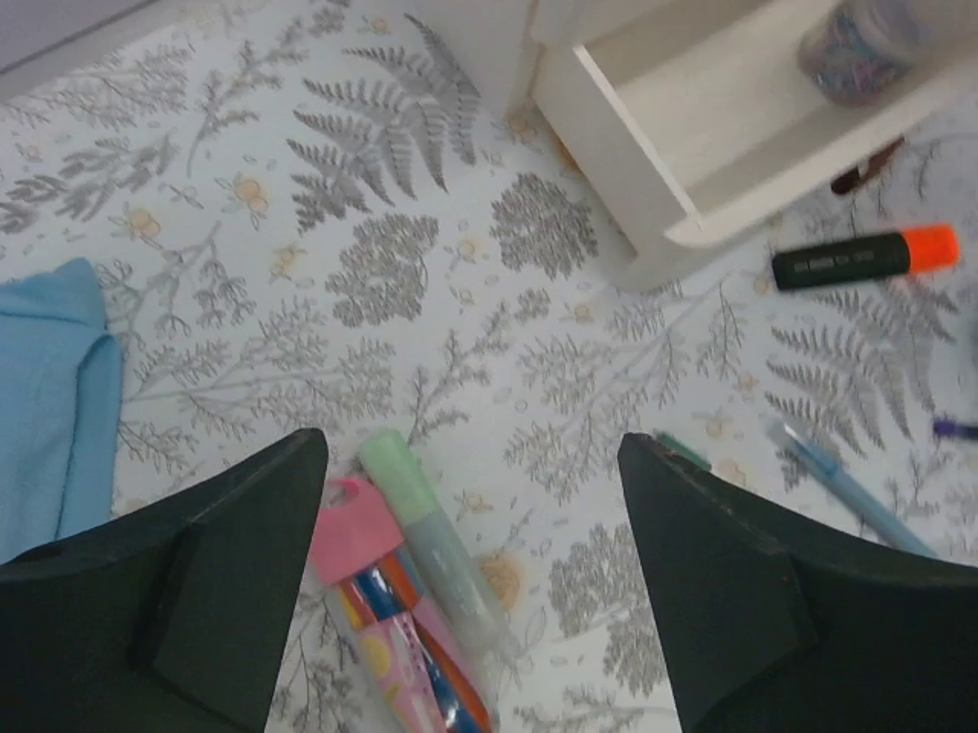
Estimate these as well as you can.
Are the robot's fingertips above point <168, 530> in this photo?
yes
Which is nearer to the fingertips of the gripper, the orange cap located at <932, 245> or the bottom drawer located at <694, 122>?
bottom drawer
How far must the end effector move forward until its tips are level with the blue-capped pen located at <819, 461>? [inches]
3.5
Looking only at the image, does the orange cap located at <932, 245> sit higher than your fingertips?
yes
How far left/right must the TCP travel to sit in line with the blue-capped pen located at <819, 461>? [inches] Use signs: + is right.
+7.4
